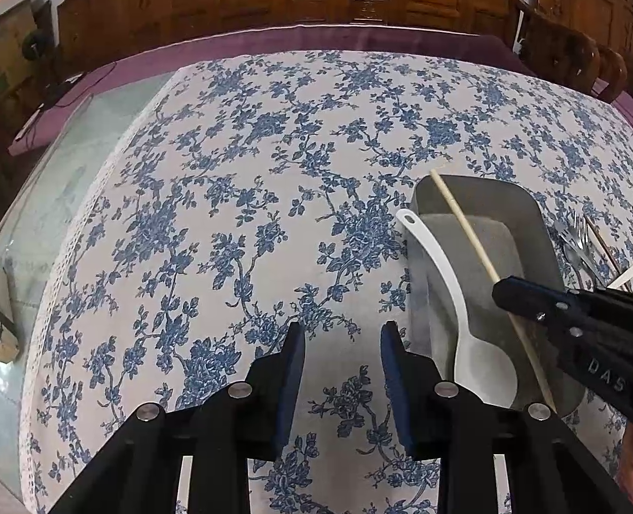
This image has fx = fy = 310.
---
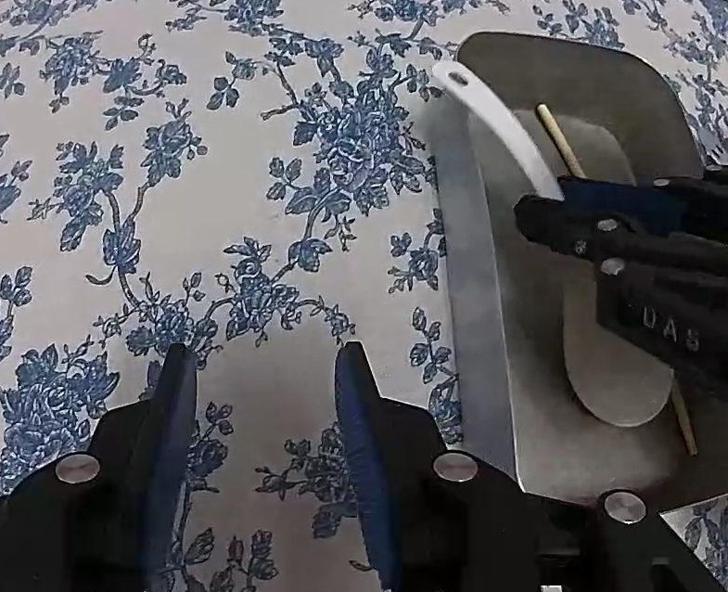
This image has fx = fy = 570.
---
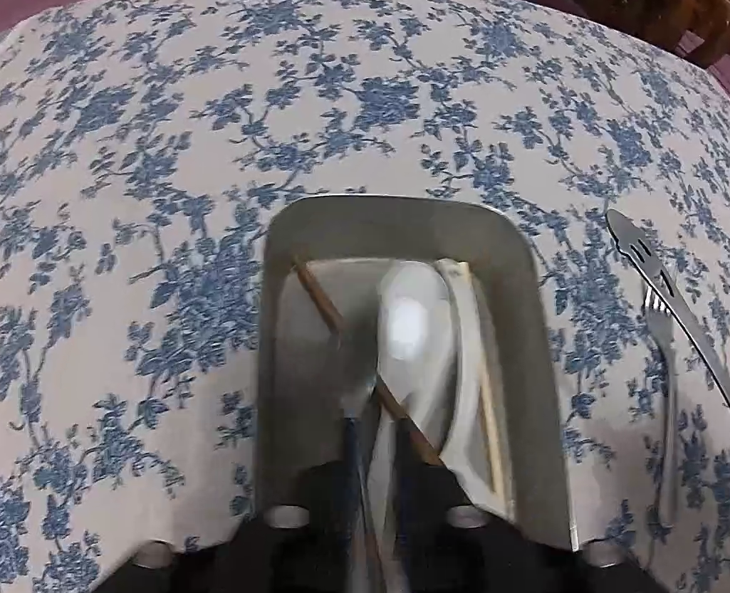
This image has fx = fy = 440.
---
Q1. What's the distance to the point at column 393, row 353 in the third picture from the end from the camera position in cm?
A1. 9.7

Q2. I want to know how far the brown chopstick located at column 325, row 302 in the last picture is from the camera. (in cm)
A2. 22.9

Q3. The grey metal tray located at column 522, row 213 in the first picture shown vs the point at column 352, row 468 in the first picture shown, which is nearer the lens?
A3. point at column 352, row 468 in the first picture shown

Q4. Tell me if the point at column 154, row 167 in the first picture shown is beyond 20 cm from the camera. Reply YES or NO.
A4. YES.

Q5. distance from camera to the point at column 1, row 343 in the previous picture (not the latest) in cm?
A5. 20.6

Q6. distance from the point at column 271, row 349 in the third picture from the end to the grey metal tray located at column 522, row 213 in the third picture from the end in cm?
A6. 25.9

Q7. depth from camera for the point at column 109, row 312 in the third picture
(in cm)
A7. 21.4

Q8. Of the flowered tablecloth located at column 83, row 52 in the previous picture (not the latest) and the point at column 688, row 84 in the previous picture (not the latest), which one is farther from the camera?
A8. point at column 688, row 84 in the previous picture (not the latest)

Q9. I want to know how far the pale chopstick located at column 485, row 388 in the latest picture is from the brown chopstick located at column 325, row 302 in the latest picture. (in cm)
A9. 9.4

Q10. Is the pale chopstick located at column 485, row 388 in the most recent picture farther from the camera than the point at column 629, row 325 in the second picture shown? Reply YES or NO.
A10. YES.

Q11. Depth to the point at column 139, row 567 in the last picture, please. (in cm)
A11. 6.1

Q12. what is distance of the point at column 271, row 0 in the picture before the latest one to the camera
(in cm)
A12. 30.2

